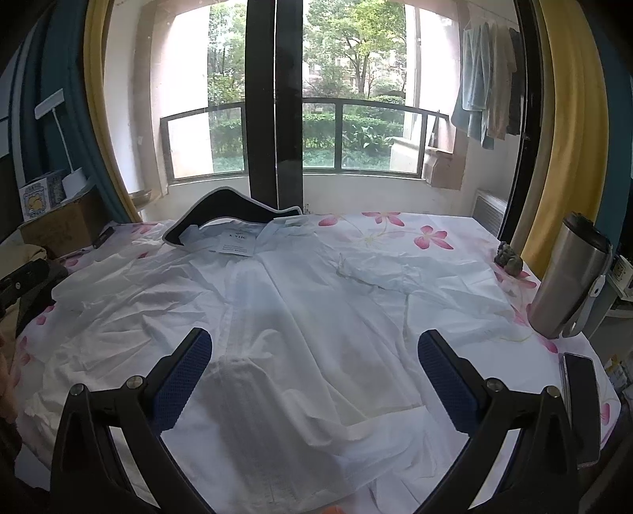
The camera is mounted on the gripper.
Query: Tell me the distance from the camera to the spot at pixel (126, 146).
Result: 1.28 meters
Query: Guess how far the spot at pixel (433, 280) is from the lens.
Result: 0.33 meters
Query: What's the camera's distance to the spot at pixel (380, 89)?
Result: 1.58 meters
